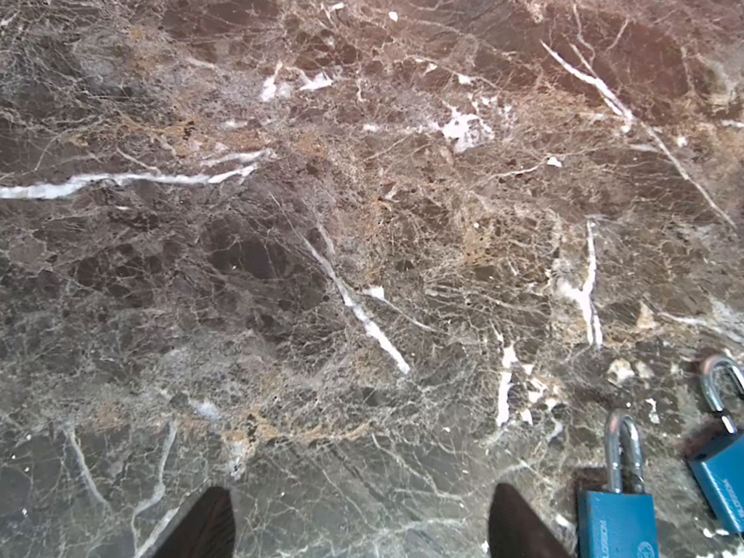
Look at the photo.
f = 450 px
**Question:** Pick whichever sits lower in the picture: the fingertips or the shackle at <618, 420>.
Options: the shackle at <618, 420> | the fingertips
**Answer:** the fingertips

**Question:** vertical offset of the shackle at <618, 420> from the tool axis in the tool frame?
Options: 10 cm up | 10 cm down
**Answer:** 10 cm down

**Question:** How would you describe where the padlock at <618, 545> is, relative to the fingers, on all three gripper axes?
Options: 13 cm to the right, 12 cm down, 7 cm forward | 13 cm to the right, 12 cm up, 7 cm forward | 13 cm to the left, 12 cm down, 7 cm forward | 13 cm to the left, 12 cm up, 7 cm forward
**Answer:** 13 cm to the right, 12 cm down, 7 cm forward

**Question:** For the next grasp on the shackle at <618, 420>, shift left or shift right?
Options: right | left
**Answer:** right

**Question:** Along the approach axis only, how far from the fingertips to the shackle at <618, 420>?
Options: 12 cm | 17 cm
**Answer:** 12 cm

